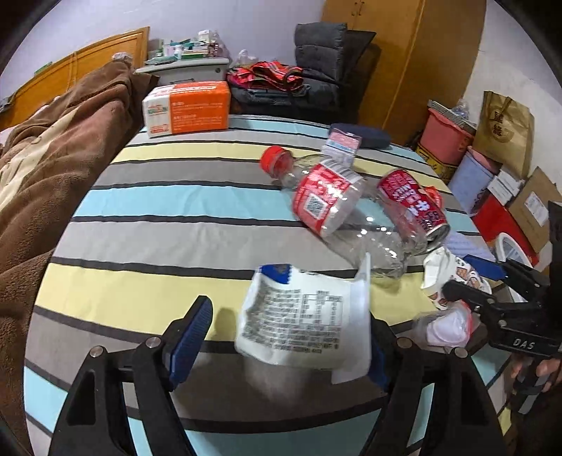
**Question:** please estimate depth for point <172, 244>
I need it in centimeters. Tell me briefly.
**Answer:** Depth: 15.2 centimeters.

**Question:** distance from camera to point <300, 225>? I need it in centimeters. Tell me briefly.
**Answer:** Around 18.6 centimeters.

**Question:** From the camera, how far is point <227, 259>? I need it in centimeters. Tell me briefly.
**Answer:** 15.3 centimeters or so.

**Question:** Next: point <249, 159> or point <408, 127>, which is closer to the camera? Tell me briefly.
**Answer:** Point <249, 159> is closest.

